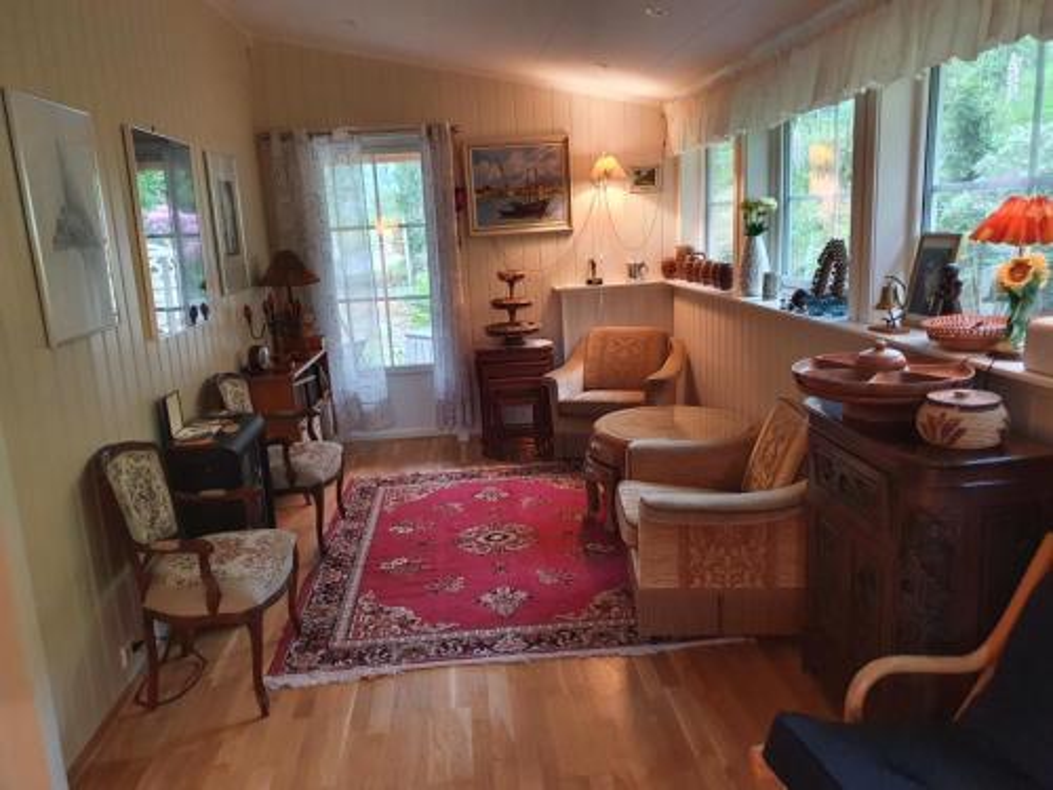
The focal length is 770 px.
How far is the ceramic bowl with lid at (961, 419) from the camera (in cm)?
183.6
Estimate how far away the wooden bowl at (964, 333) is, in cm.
225.8
